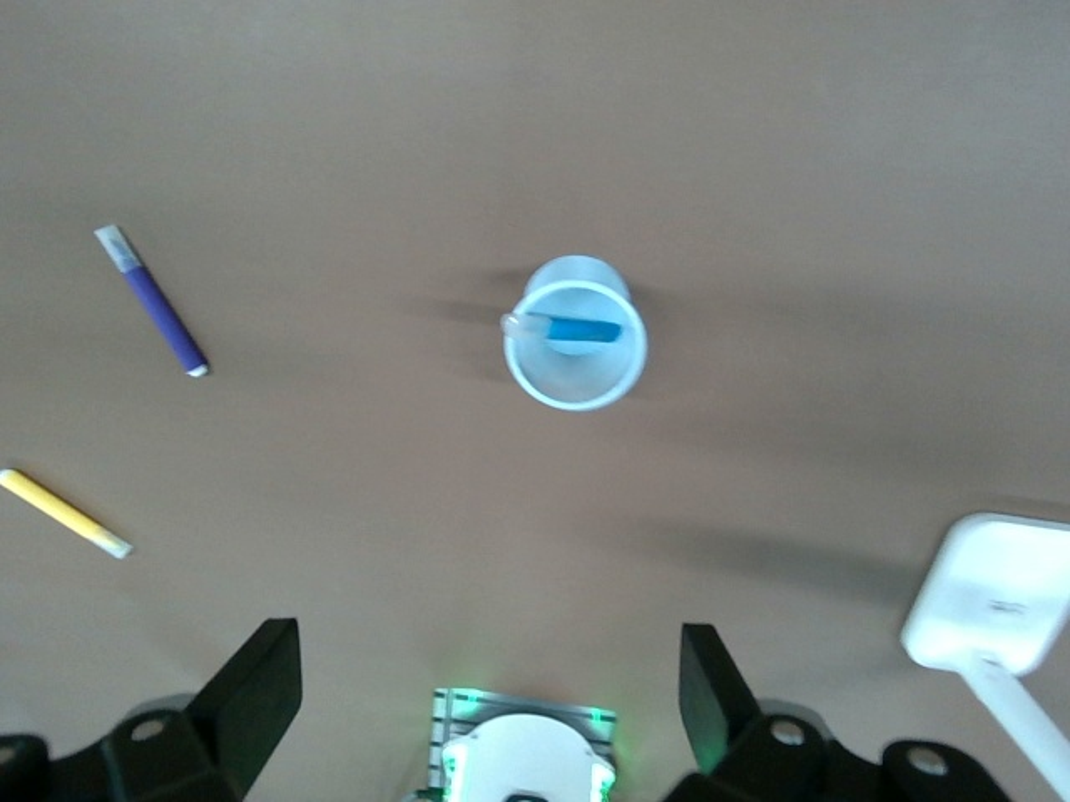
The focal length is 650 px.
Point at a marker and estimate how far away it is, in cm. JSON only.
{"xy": [136, 274], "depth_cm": 51.5}
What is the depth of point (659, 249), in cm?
49.0
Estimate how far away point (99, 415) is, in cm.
58.3
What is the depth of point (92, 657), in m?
0.712
